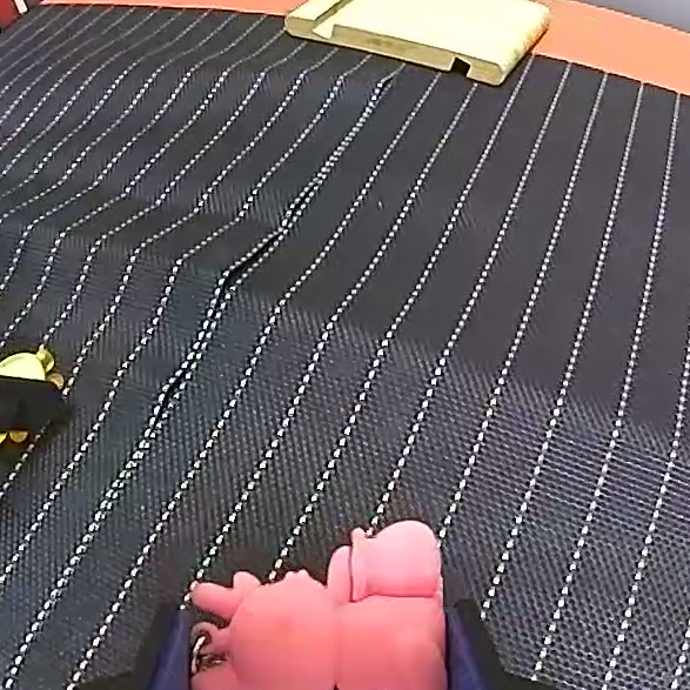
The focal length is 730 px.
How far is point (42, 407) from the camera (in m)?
0.227
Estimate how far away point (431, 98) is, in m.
0.317
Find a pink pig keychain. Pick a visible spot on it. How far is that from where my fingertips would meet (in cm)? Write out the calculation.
Where the fingertips would meet: at (317, 645), depth ≈ 12.9 cm
Pink pig keychain: at (336, 637), depth ≈ 11.4 cm
Ahead = object depth − fingertip depth = 11.4 − 12.9 = -1.5 cm
Right of the fingertips ≈ 0.3 cm
Down from the fingertips ≈ -0.6 cm
Distance = √(ahead² + right² + down²) = √((-1.5)² + 0.3² + (-0.6)²) = 1.6 cm
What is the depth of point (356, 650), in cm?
11.3
